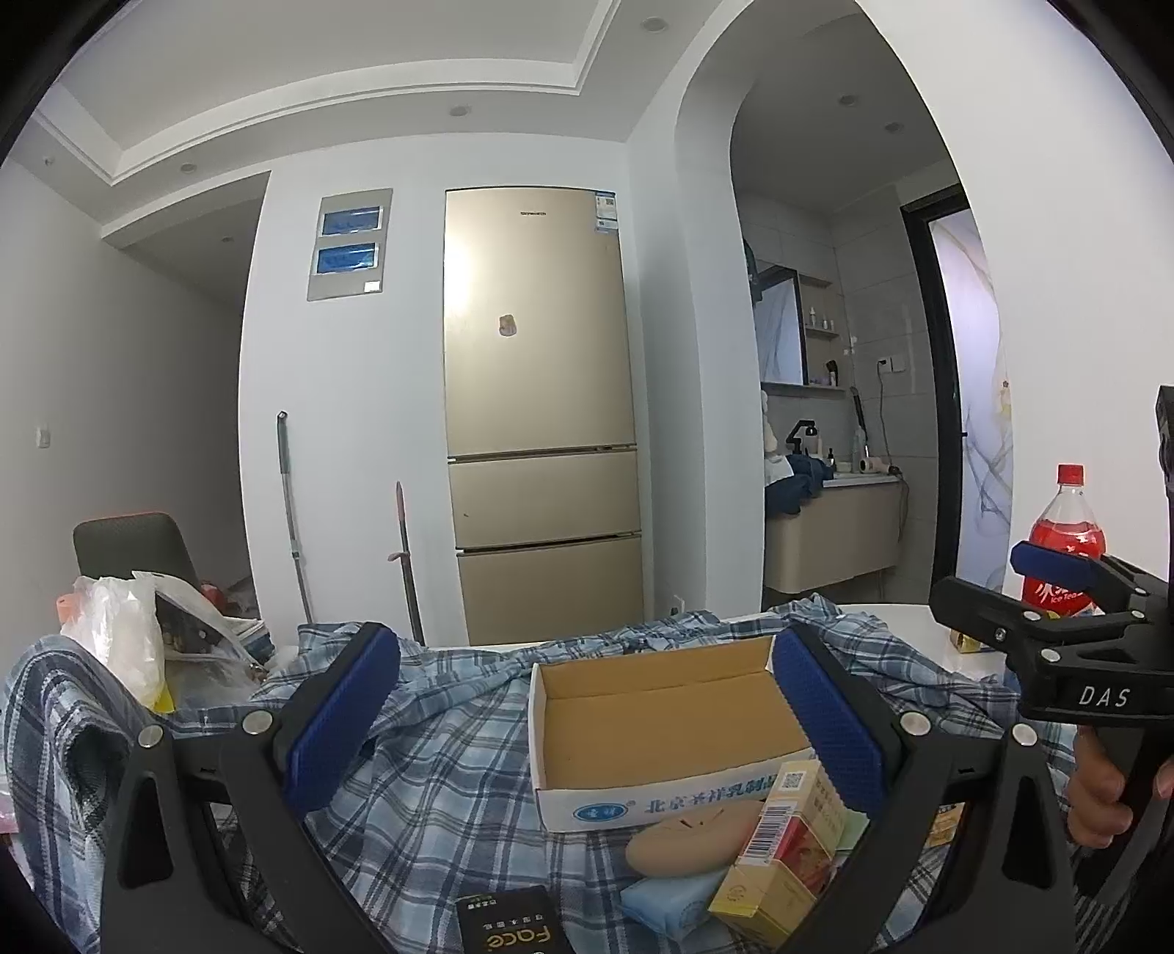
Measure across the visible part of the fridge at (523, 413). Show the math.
Physical size ≈ 51.6 cm
Opposite edges: (446, 418), (632, 407)
Apparent size = √((632 - 446)² + (418 - 407)²) = 186 px
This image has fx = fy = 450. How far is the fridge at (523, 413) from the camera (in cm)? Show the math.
Depth = focal length · physical size / apparent size = 450 · 51.6 / 186 = 124.8 cm
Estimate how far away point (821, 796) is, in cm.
15.9
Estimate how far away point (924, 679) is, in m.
0.279
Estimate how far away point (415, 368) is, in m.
1.574
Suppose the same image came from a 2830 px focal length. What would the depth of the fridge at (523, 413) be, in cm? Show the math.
Depth = focal length · physical size / apparent size = 2830 · 51.6 / 186 = 785.1 cm
